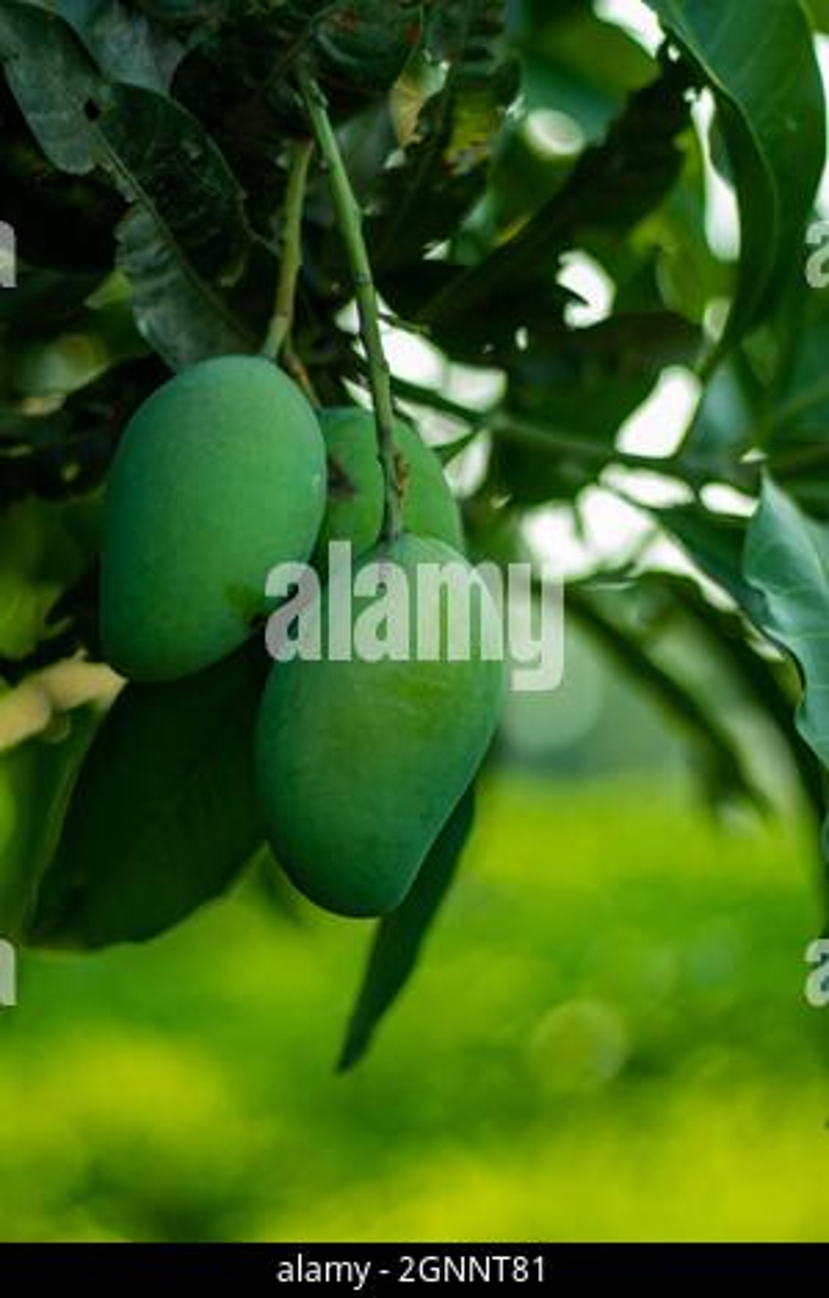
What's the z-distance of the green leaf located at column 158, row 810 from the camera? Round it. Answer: 114 centimeters
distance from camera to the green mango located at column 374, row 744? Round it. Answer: 91 centimeters
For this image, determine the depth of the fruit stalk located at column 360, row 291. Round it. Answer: 93 centimeters
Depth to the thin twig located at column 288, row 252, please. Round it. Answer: 98 centimeters
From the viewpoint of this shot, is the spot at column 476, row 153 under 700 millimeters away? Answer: no
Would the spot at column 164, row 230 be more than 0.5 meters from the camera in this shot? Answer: yes
